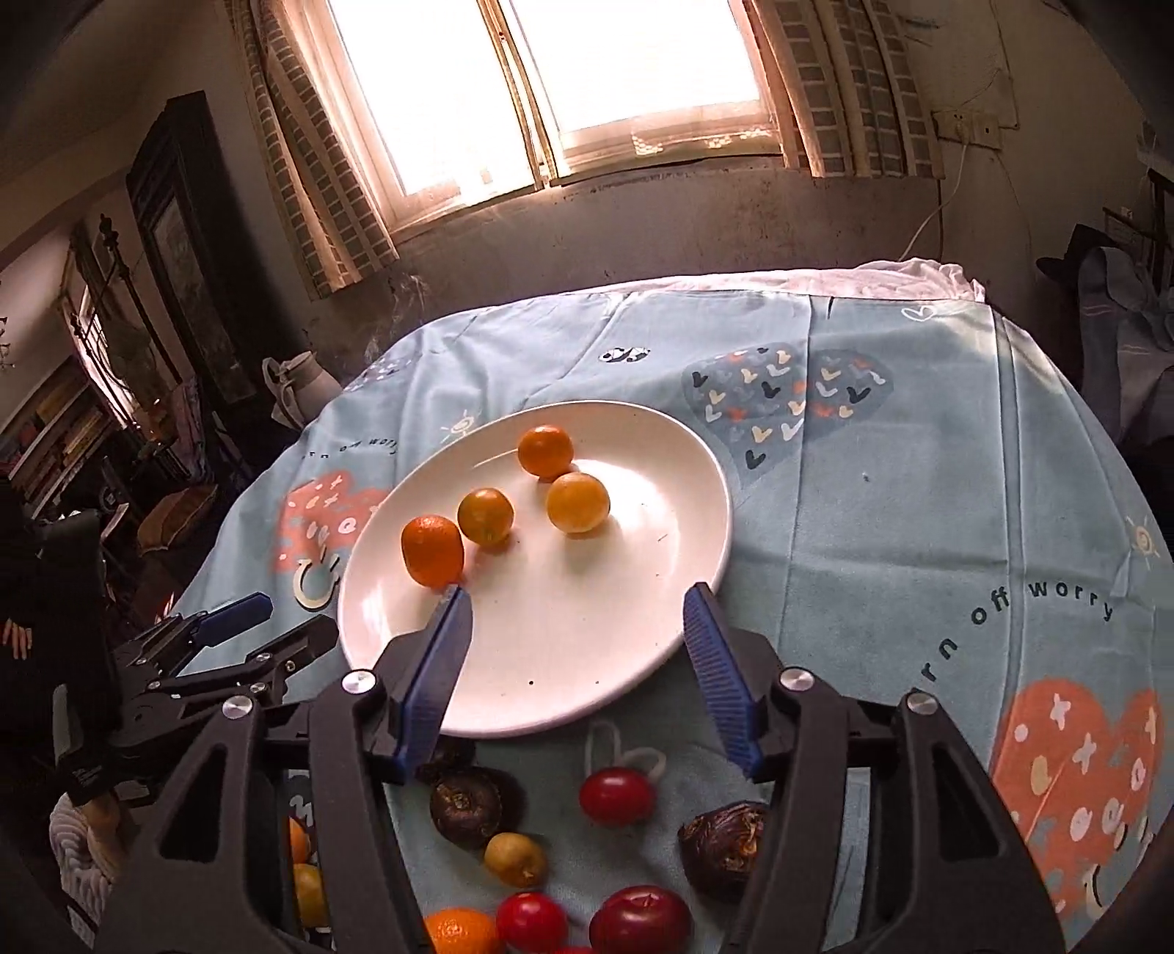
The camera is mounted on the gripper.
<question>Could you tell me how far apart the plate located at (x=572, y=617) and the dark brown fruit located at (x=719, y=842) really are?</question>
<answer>around 14.4 centimeters</answer>
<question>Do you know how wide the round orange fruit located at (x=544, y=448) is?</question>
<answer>around 4.1 centimeters</answer>
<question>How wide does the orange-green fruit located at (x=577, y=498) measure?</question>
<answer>around 3.8 centimeters</answer>
